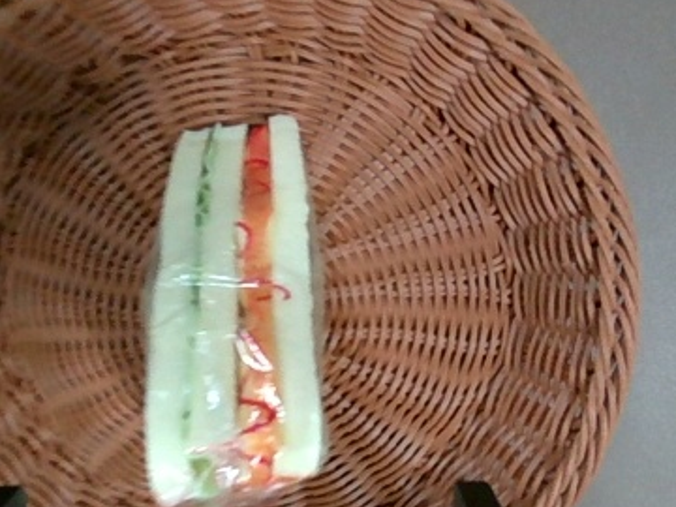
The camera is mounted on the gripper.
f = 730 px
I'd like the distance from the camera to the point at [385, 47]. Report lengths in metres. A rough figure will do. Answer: About 0.28 metres
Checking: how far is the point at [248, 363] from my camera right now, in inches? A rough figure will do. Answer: About 8 inches
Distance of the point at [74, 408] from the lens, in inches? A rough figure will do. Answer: About 12 inches
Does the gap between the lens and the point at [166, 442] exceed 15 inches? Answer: No
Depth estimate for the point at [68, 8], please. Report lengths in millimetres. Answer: About 254 millimetres
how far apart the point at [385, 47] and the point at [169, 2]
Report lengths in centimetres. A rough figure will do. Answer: About 8 centimetres
